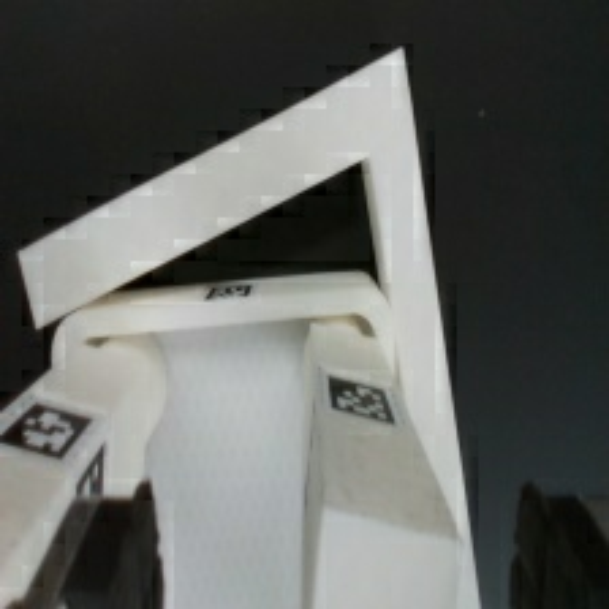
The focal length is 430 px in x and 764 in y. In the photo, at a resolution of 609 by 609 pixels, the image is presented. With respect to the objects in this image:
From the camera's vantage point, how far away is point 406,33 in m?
0.20

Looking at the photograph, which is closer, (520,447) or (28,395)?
(28,395)

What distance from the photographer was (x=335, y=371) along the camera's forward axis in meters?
0.15

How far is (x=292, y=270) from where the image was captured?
216mm

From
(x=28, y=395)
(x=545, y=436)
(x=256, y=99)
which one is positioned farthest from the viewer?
(x=545, y=436)

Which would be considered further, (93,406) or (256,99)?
(256,99)

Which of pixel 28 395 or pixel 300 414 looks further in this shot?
pixel 300 414

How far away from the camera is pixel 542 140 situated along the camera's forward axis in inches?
8.33

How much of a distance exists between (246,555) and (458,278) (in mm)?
138

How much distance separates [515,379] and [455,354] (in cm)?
3.2

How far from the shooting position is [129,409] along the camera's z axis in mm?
176

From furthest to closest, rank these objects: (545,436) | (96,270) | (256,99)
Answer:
(545,436), (256,99), (96,270)

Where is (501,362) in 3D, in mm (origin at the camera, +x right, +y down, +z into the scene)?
(100, 18, 223)

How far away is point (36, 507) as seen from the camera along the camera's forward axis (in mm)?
122

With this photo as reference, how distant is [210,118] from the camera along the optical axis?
8.17 inches

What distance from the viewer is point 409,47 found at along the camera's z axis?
0.21m

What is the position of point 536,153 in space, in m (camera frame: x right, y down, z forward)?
(0.112, -0.040, 0.212)

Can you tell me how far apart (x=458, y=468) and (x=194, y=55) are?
0.537 ft

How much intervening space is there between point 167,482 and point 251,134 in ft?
0.38

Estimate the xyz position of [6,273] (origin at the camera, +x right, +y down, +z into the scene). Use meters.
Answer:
(-0.150, -0.007, 0.213)

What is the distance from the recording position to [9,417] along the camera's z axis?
147mm

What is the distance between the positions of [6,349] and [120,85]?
3.78 inches
